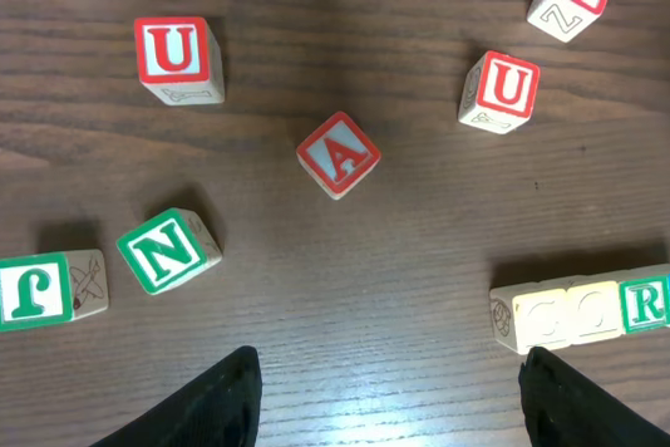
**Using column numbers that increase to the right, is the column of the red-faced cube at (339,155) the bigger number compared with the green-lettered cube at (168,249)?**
yes

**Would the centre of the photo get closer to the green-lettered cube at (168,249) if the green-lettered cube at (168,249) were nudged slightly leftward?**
no

